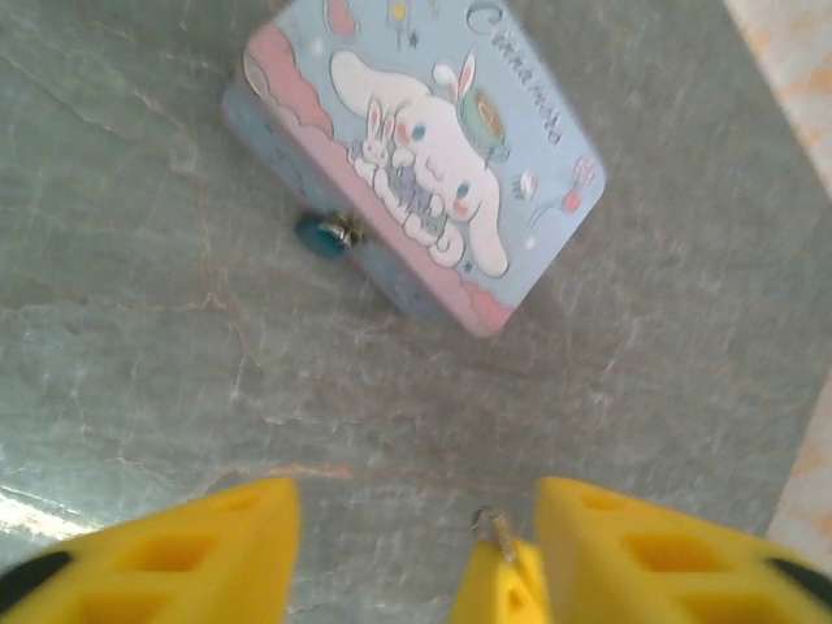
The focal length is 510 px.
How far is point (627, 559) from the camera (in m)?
0.063
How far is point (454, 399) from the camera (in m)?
0.349
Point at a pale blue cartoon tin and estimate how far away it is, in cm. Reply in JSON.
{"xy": [416, 169], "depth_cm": 23.5}
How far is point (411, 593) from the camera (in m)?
0.346
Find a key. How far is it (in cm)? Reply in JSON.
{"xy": [495, 531], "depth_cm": 15.5}
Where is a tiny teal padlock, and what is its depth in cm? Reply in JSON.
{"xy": [323, 234], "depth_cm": 26.4}
